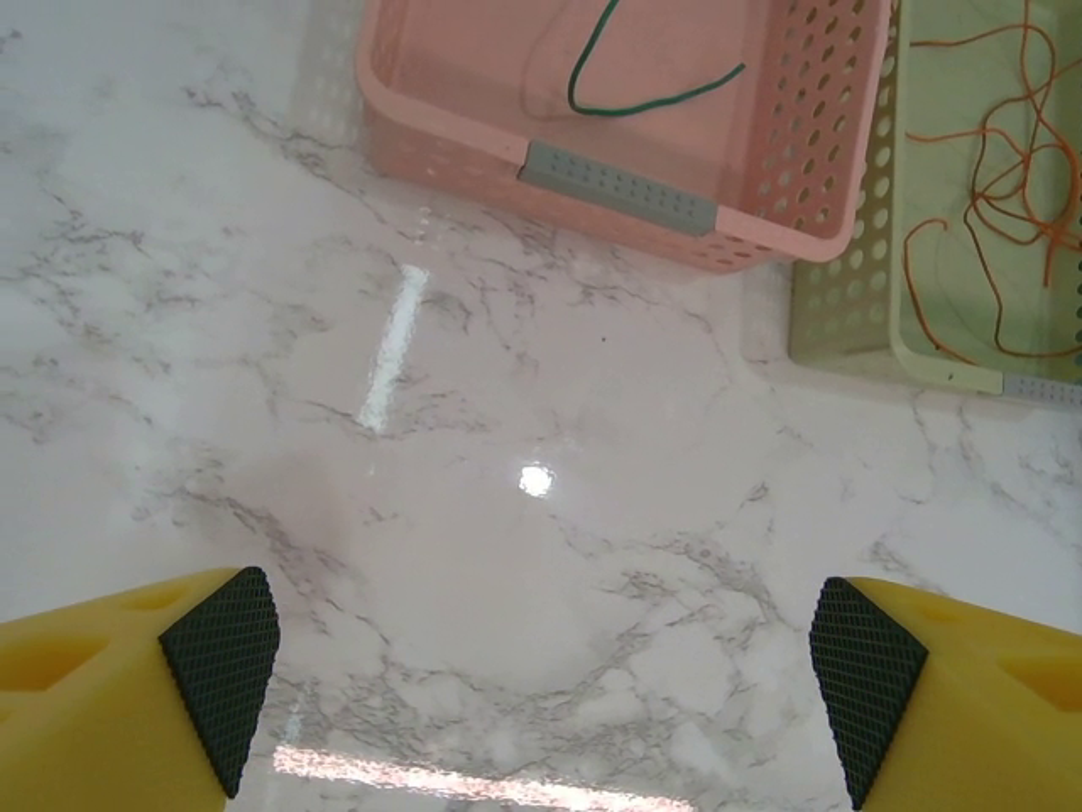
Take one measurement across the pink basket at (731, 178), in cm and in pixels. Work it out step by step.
Real size ≈ 21.1 cm
Edge pixels: (371, 136), (868, 136)
Apparent size = 868 - 371 = 497 px
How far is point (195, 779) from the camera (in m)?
0.076
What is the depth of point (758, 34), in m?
0.364
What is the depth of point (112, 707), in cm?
6.2
